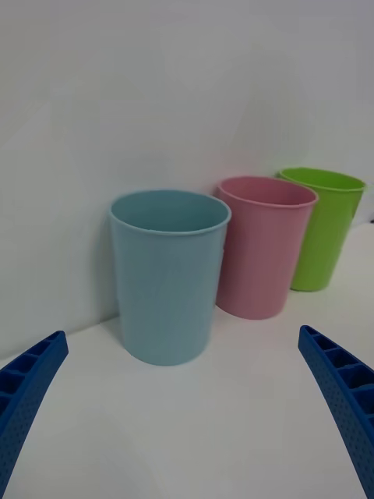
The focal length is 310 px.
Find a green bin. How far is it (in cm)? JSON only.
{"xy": [322, 227], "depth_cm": 56.7}
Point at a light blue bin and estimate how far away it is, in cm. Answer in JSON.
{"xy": [167, 277], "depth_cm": 37.9}
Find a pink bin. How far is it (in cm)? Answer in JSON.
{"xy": [261, 245], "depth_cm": 48.6}
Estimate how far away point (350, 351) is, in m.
0.491
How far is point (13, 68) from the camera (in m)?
0.330
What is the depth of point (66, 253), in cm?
45.0
